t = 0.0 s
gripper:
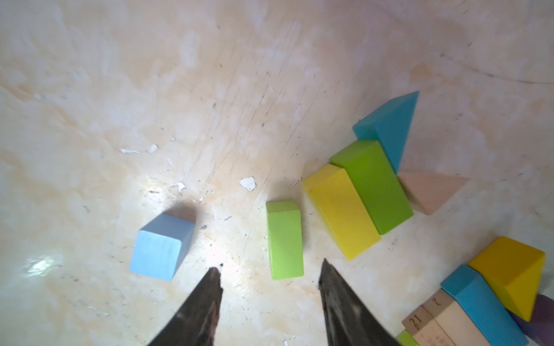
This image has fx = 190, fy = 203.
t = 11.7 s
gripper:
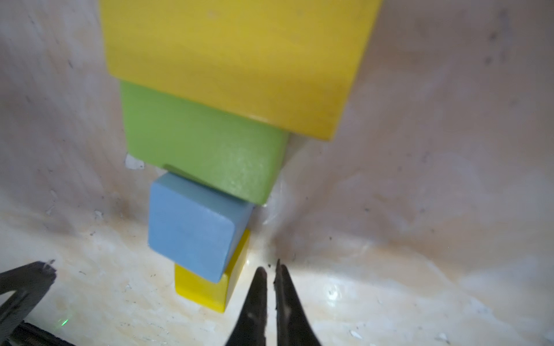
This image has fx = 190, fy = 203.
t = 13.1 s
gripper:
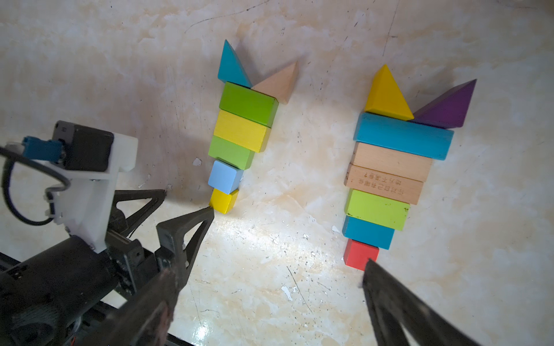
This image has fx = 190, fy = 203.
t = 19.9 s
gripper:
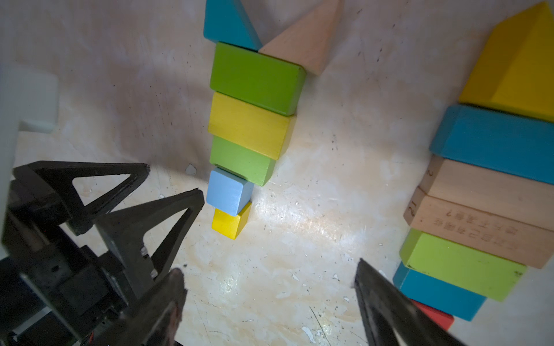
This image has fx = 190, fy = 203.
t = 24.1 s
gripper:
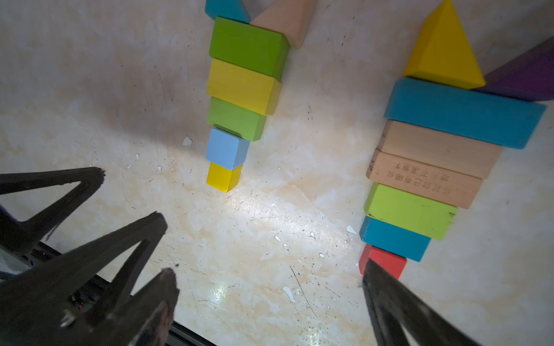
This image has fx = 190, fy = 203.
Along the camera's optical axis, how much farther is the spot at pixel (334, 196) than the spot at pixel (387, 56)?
about 3.4 cm
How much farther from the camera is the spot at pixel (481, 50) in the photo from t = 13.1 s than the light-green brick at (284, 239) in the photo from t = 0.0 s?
5.5 cm
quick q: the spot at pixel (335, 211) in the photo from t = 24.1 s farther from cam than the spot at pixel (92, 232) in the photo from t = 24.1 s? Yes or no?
no
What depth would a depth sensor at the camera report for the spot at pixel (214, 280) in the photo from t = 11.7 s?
about 7.0 cm
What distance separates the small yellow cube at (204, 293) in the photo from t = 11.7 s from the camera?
about 8.2 cm
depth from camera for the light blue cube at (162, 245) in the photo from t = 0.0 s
about 13.4 cm
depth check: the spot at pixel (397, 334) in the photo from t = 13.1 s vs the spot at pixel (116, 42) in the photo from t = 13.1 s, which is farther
the spot at pixel (116, 42) in the photo from t = 13.1 s
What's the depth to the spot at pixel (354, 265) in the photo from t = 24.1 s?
about 20.1 cm
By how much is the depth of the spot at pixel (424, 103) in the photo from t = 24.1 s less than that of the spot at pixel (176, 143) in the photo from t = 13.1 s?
12.5 cm
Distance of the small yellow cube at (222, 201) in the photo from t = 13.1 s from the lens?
about 24.0 cm
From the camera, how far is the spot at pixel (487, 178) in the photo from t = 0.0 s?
about 17.9 cm
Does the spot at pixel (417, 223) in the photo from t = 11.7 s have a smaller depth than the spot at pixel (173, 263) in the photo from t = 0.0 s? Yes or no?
yes
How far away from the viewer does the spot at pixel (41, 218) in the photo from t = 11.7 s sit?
about 14.3 cm
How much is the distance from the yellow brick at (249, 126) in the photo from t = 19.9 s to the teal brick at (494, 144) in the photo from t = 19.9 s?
about 15.0 cm
